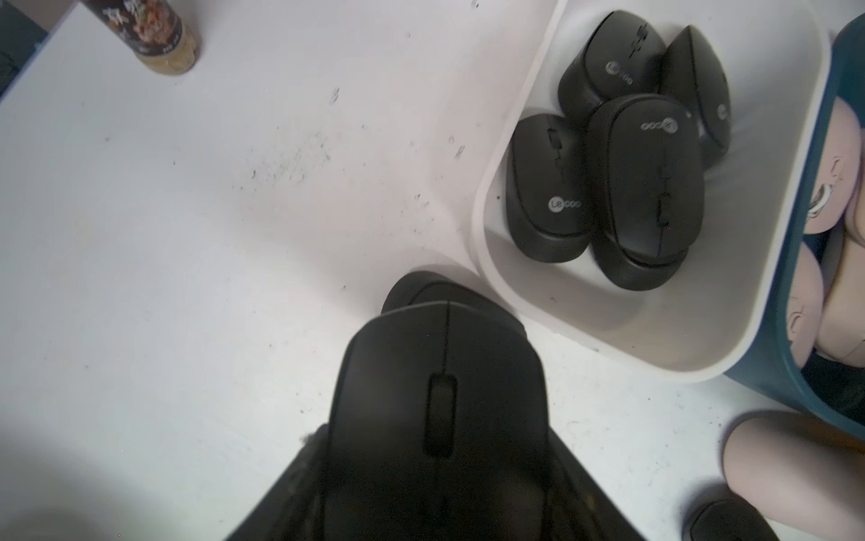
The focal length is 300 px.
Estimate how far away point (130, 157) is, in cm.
20.7
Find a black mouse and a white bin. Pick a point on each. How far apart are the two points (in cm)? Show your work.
Black mouse: pixel (614, 68), depth ≈ 20.4 cm
White bin: pixel (680, 331), depth ≈ 18.7 cm
Offset in the image plane ≈ 16.5 cm
Depth offset = 20.4 - 18.7 = 1.7 cm
Total distance = sqrt(offset in the image plane^2 + depth offset^2) = sqrt(16.5^2 + 1.7^2) = 16.6 cm
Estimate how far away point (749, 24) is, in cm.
20.2
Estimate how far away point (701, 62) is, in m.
0.20
